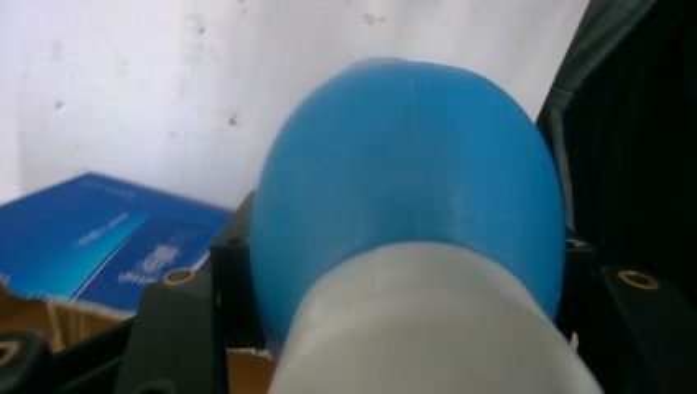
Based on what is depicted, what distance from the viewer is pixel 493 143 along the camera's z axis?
0.268 feet

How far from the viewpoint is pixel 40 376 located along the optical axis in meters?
0.063

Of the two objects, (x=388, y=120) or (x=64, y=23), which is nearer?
(x=388, y=120)

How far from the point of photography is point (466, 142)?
0.080m

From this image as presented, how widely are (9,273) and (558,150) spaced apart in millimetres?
491

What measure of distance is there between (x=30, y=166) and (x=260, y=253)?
376 mm

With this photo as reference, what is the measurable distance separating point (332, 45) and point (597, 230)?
34.6 centimetres

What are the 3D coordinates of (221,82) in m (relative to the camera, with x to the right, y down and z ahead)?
(-0.109, -0.098, 0.303)

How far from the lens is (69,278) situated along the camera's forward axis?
0.698ft

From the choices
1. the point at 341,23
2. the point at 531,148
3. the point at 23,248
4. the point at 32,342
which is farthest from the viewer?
the point at 341,23

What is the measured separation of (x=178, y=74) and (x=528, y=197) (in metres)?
0.307

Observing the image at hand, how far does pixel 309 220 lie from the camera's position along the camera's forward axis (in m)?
0.081

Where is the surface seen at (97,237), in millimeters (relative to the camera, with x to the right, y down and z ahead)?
(-179, 28, 253)

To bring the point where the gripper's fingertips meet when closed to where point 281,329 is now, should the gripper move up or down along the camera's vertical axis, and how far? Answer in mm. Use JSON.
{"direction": "down", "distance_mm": 24}

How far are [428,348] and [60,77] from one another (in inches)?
15.12

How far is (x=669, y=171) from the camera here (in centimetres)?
33.3

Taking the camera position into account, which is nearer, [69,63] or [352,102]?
[352,102]

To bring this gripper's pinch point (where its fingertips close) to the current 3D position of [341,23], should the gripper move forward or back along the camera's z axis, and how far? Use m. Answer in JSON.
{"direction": "forward", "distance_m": 0.171}

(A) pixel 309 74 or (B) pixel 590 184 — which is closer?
(A) pixel 309 74

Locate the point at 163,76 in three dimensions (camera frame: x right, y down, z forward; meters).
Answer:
(-0.158, -0.103, 0.302)

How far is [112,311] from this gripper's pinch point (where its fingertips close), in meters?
0.175

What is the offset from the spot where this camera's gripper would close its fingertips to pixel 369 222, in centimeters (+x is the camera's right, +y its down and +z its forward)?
(-0.5, -0.2, -3.7)

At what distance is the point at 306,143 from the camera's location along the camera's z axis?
0.281ft

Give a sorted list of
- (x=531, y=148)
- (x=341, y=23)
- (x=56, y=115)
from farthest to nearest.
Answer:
(x=56, y=115) → (x=341, y=23) → (x=531, y=148)

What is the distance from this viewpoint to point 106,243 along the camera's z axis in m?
0.249

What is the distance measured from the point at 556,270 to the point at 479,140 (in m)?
0.037

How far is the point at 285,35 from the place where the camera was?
28.8cm
